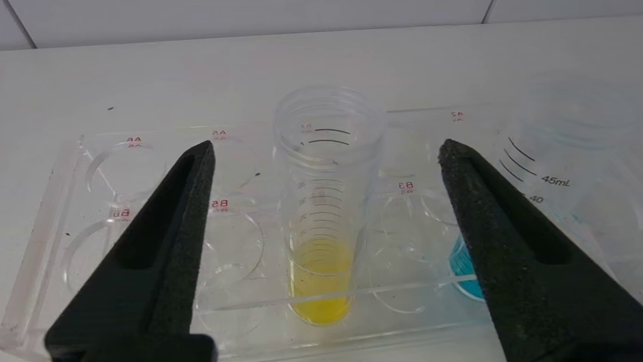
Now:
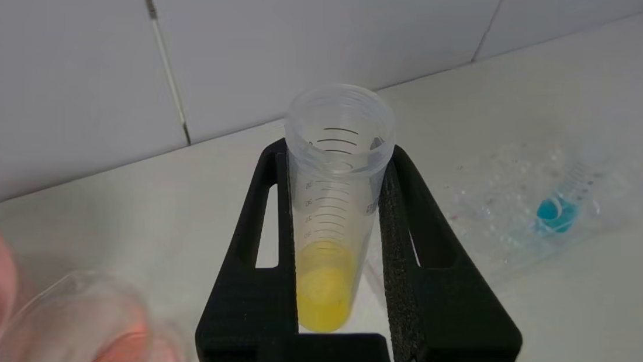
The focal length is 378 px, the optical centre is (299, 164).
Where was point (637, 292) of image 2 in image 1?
out of view
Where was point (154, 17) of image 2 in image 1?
out of view
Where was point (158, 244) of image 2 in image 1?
out of view
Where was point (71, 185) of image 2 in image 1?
out of view
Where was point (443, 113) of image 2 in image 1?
[395, 77]
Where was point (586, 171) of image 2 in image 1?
[603, 212]
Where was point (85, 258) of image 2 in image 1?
out of view
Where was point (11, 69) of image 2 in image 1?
out of view
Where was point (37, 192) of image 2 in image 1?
out of view
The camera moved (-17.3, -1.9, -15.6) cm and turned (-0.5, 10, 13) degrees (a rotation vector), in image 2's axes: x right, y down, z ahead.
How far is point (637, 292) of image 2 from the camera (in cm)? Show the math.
In image 1: out of view, so can't triangulate
Depth ≈ 33.7 cm
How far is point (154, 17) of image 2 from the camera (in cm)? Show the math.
In image 1: out of view, so can't triangulate
Depth ≈ 30.0 cm
